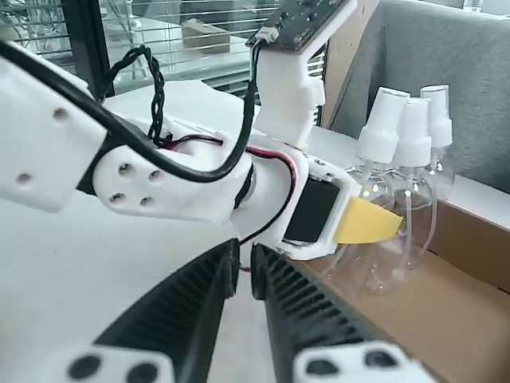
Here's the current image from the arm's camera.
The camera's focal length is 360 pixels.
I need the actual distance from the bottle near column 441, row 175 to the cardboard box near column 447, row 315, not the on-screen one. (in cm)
11.2
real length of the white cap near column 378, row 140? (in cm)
4.3
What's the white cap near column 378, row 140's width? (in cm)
1.8
